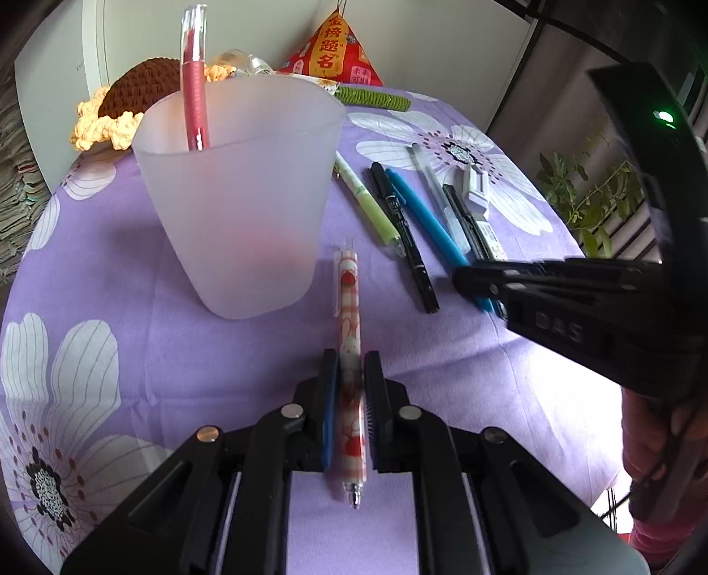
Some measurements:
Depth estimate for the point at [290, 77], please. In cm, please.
It's roughly 9 centimetres from the lens.
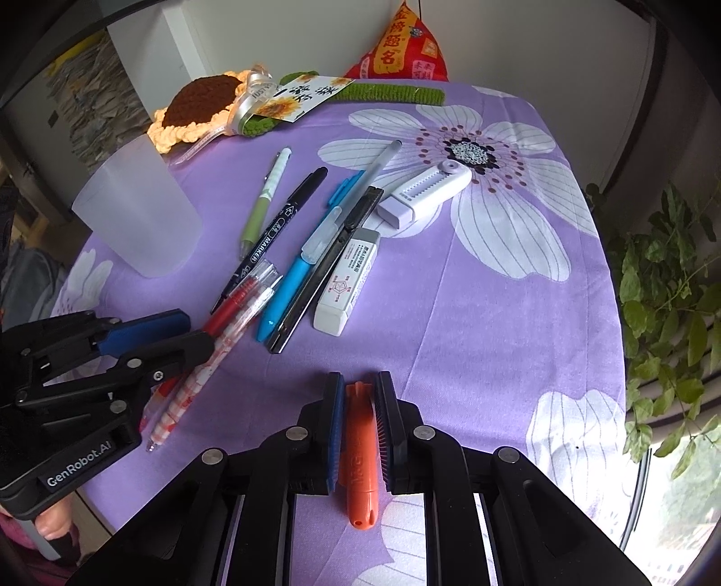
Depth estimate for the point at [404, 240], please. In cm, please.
It's roughly 17 centimetres from the lens.
